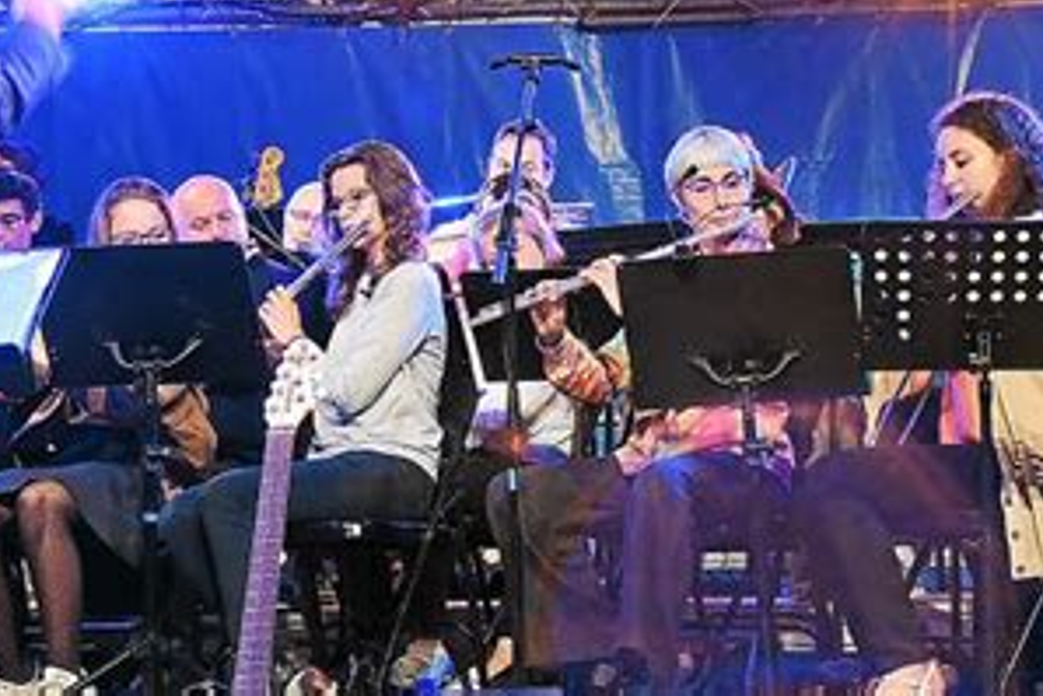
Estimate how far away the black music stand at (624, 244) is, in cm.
649.0
